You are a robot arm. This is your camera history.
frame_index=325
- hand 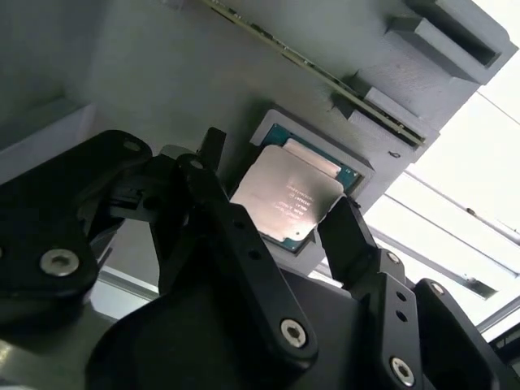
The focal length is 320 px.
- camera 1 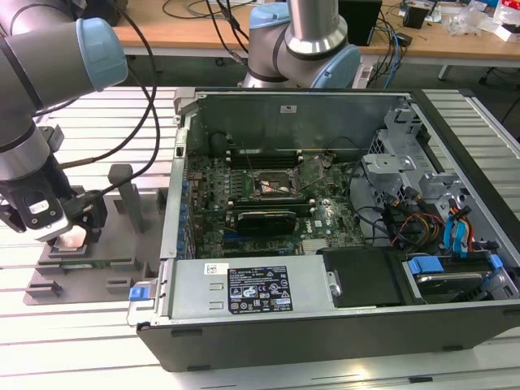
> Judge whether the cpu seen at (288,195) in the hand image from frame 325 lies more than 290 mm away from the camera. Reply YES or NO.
NO
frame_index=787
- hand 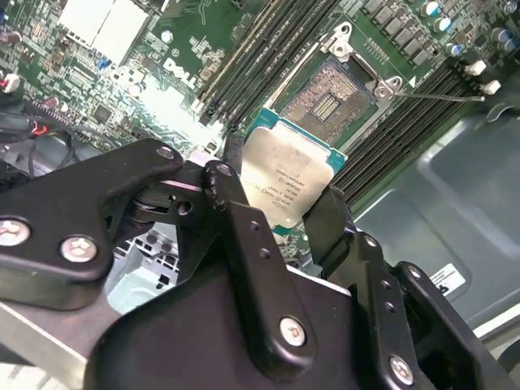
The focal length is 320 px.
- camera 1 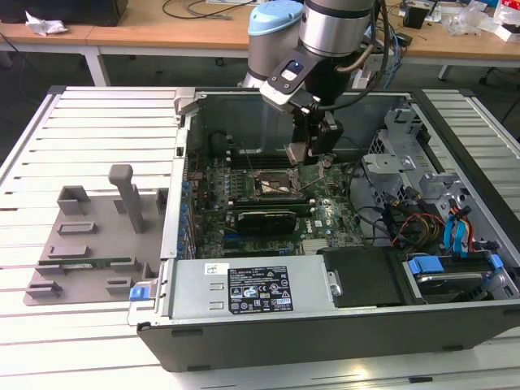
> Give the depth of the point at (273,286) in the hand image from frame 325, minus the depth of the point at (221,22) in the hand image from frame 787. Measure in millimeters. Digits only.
-152
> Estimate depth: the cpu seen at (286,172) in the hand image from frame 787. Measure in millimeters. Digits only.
147
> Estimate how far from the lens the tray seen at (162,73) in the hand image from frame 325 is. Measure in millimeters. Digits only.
138
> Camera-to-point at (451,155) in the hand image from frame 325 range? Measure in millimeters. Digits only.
162
